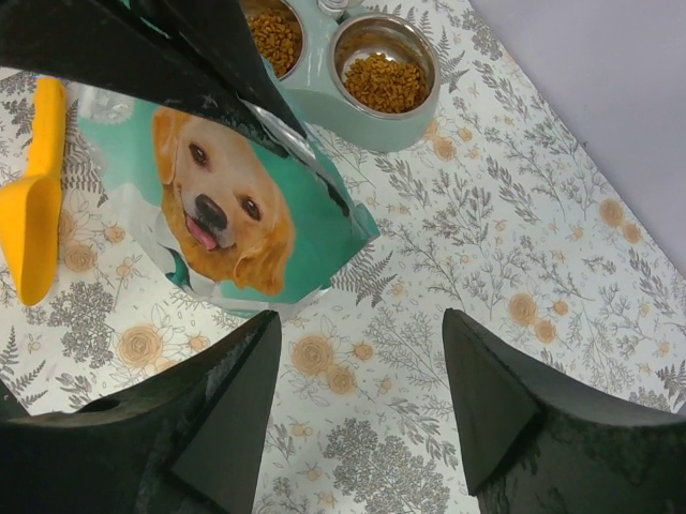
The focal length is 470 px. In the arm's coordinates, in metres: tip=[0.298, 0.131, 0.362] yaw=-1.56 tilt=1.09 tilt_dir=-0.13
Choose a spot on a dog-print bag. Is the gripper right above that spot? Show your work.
Dog-print bag: at (226, 214)
Spot straight below the gripper: (279, 346)
Gap right in the picture ≈ -0.048 m
Gap up in the picture ≈ 0.062 m
Picture right, in the arm's axes = (cos(yaw), sin(yaw)) = (cos(-1.56), sin(-1.56)) = (0.011, -1.000)
Picture up, in the arm's axes = (-sin(yaw), cos(yaw)) = (1.000, 0.011)
Move = gap right × picture right + gap up × picture up = -0.048 × (0.011, -1.000) + 0.062 × (1.000, 0.011) = (0.061, 0.049) m
New position = tip + move = (0.298, 0.131) + (0.061, 0.049) = (0.359, 0.180) m
Distance to move = √(0.061² + 0.049²) = 0.078 m
Lined up (within 0.02 m)? 0.078 ≥ 0.02, so no
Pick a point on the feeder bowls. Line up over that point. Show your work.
Feeder bowls: at (376, 129)
Spot straight below the gripper: (279, 346)
Gap right in the picture ≈ 0.099 m
Gap up in the picture ≈ 0.243 m
Picture right, in the arm's axes = (cos(yaw), sin(yaw)) = (cos(-1.56), sin(-1.56)) = (0.011, -1.000)
Picture up, in the arm's axes = (-sin(yaw), cos(yaw)) = (1.000, 0.011)
Move = gap right × picture right + gap up × picture up = 0.099 × (0.011, -1.000) + 0.243 × (1.000, 0.011) = (0.244, -0.096) m
New position = tip + move = (0.298, 0.131) + (0.244, -0.096) = (0.542, 0.035) m
Distance to move = √(0.244² + (-0.096)²) = 0.262 m
Already lined up (within 0.02 m)? 0.262 ≥ 0.02, so no
